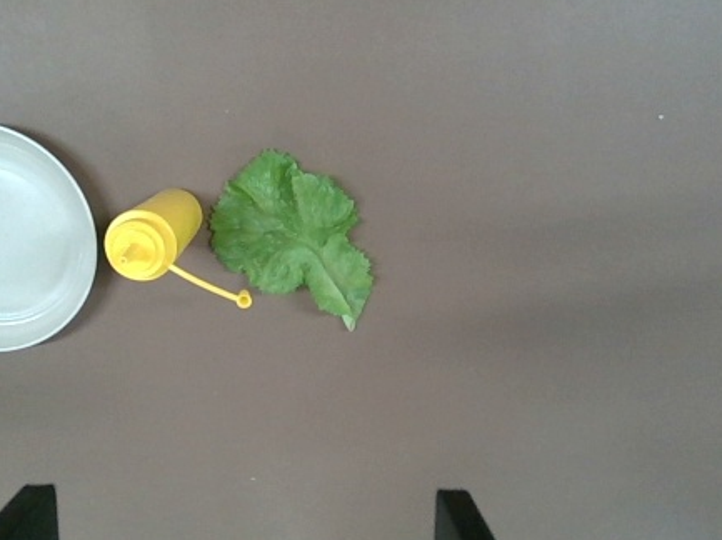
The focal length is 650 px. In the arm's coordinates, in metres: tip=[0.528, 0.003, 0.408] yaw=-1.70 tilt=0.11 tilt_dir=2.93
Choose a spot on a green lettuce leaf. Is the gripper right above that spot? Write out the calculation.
Green lettuce leaf: at (280, 220)
Where the gripper would land: (280, 237)
Error right in the picture: about 0.000 m
Error up in the picture: about 0.014 m
Picture right, in the arm's axes = (cos(yaw), sin(yaw)) = (cos(-1.70), sin(-1.70)) = (-0.129, -0.992)
Picture up, in the arm's axes = (-sin(yaw), cos(yaw)) = (0.992, -0.129)
Move = error right * picture right + error up * picture up = 0.000 * (-0.129, -0.992) + 0.014 * (0.992, -0.129) = (0.014, -0.002) m
New position = tip + move = (0.528, 0.003) + (0.014, -0.002) = (0.542, 0.001) m
Length of the move = sqrt(0.014^2 + (-0.002)^2) = 0.014 m
Lined up (within 0.02 m)? 0.014 < 0.02, so yes
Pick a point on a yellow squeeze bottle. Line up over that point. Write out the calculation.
Yellow squeeze bottle: at (150, 234)
Where the gripper would land: (280, 237)
Error right in the picture: about -0.079 m
Error up in the picture: about 0.026 m
Picture right, in the arm's axes = (cos(yaw), sin(yaw)) = (cos(-1.70), sin(-1.70)) = (-0.129, -0.992)
Picture up, in the arm's axes = (-sin(yaw), cos(yaw)) = (0.992, -0.129)
Move = error right * picture right + error up * picture up = -0.079 * (-0.129, -0.992) + 0.026 * (0.992, -0.129) = (0.036, 0.075) m
New position = tip + move = (0.528, 0.003) + (0.036, 0.075) = (0.564, 0.078) m
Length of the move = sqrt(0.036^2 + 0.075^2) = 0.083 m
Lined up already (within 0.02 m)? 0.083 >= 0.02, so no
